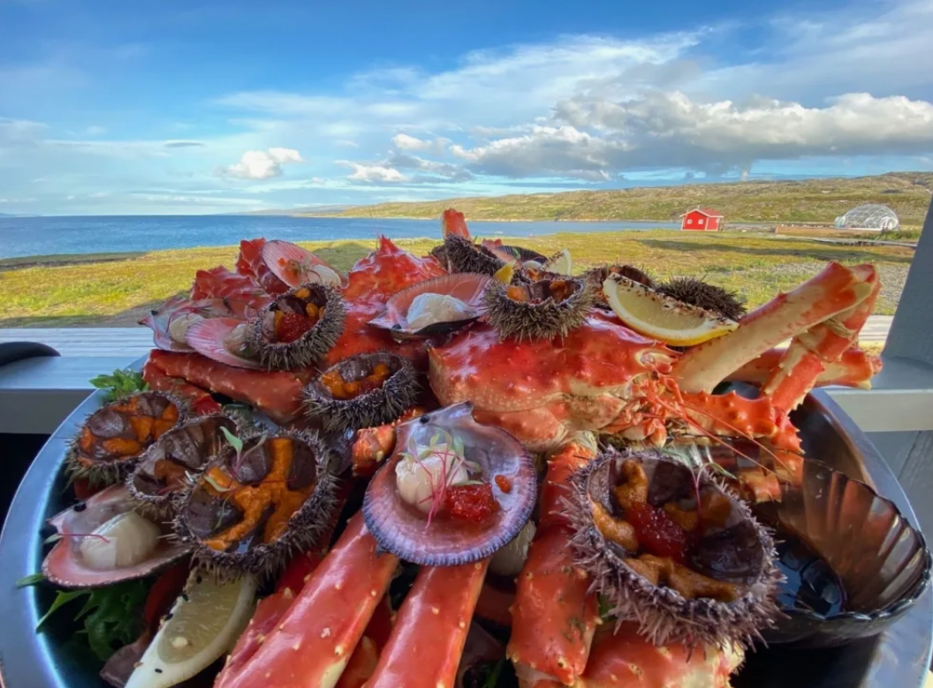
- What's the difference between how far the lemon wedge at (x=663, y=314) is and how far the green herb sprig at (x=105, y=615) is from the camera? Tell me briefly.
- The lemon wedge at (x=663, y=314) is farther by 74 mm.
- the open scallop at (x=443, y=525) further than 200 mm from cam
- Yes.
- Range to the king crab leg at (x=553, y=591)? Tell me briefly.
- Its depth is about 267 mm.
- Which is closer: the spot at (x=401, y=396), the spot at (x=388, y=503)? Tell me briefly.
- The spot at (x=388, y=503) is the nearer one.
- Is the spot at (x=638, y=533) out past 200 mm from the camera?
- Yes.
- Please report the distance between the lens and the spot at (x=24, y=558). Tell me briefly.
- 308 mm from the camera.
